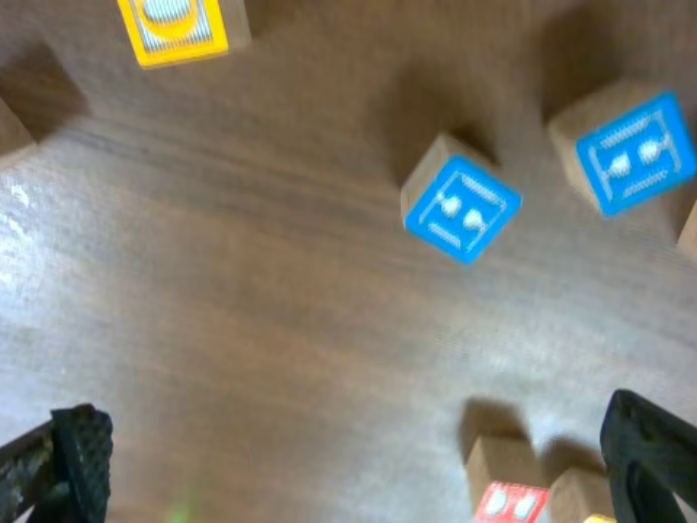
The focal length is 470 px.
Prompt: How far do I need to slide sideways to line up with the cube near 620,135?
Response: It comes to 87 millimeters to the right.

Prompt: Suppose you drive the end effector forward by 100 millimeters. Would you still come up short of the cube near 620,135?
Response: no

Prompt: Gripper-frame vertical error to the cube near 620,135?
Response: That's 44 millimeters up, gripper frame.

